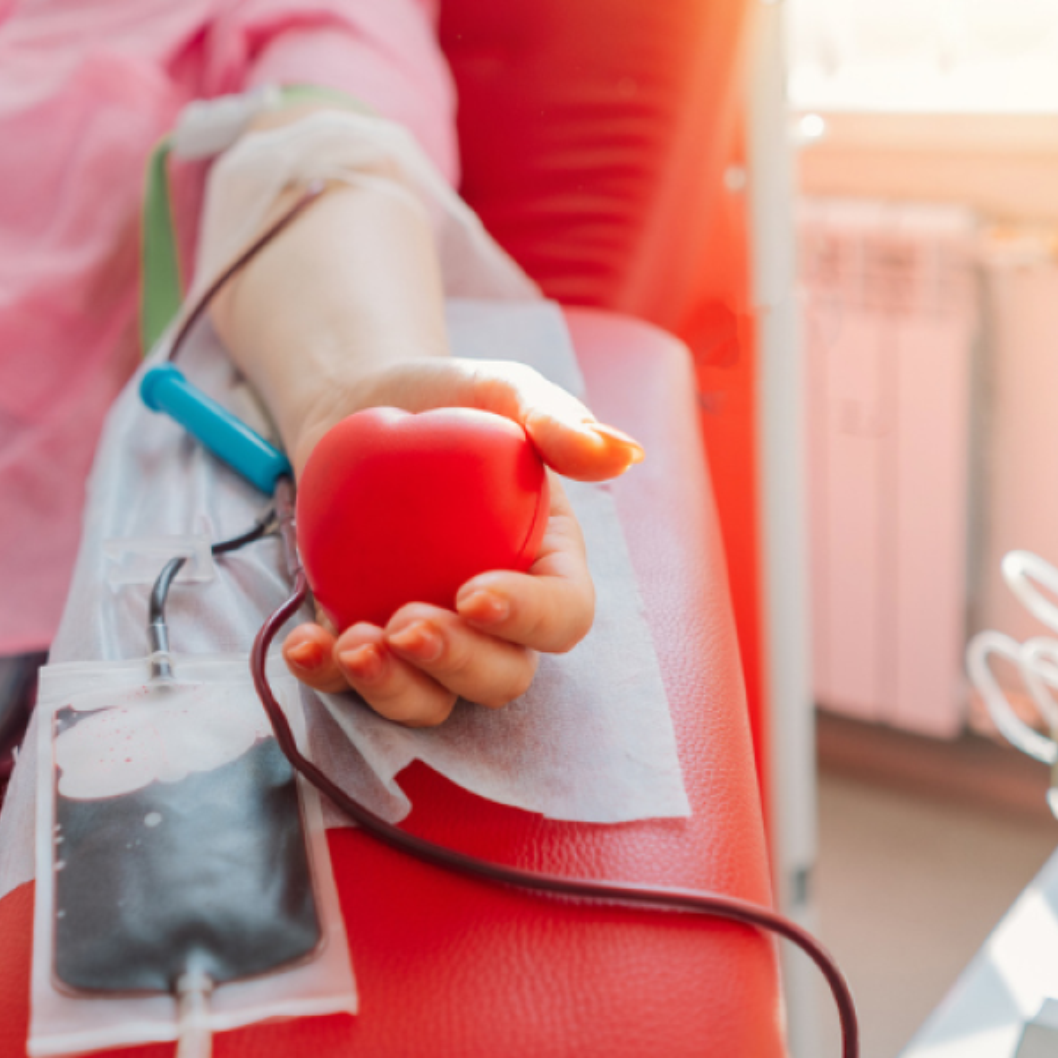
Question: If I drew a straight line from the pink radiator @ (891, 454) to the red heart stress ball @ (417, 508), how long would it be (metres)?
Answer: 1.24

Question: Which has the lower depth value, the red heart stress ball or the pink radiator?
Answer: red heart stress ball

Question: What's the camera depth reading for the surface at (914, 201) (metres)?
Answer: 1.61

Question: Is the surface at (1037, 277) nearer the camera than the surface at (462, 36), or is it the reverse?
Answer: surface at (462, 36)

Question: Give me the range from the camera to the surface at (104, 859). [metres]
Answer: 0.50

